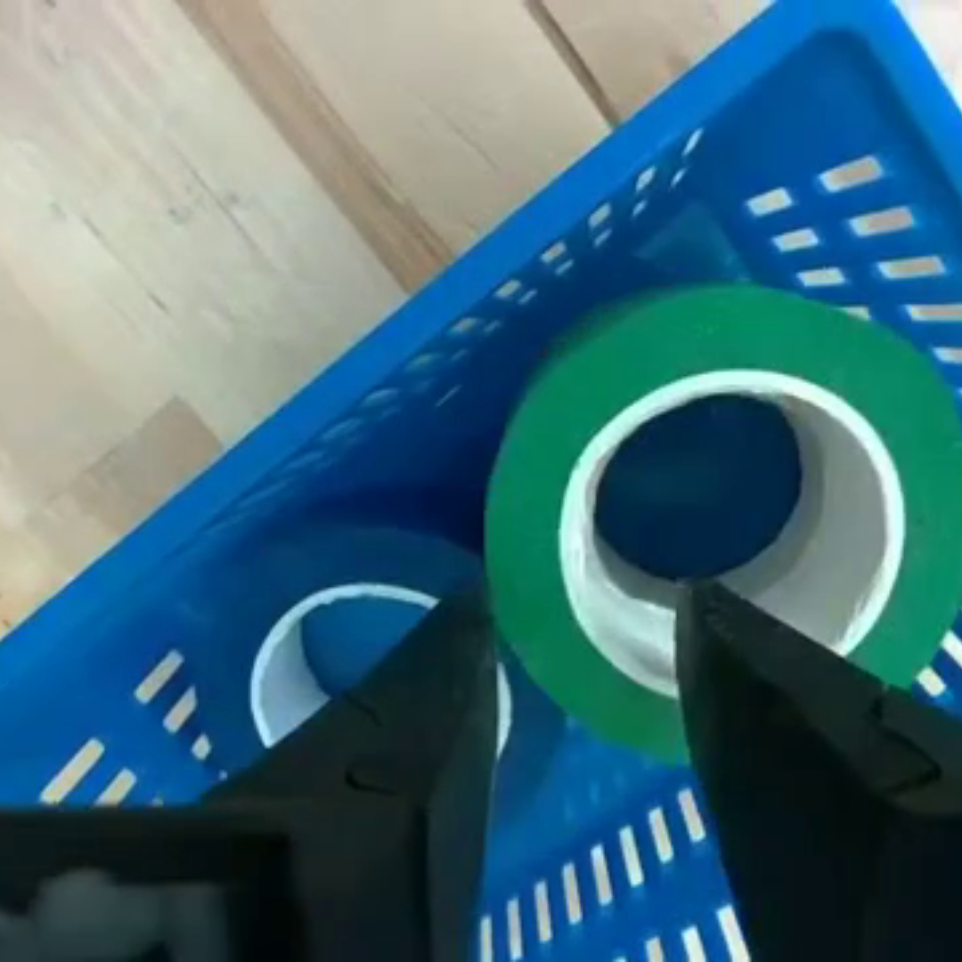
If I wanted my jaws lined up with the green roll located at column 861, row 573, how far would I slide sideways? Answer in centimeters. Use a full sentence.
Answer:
In the left-right direction, the green roll located at column 861, row 573 is displaced from the claw by 3.7 cm to the right.
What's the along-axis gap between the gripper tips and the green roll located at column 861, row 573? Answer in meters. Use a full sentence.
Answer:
Depth-wise, along the approach, the green roll located at column 861, row 573 lies in front of the fingers by 0.014 m.
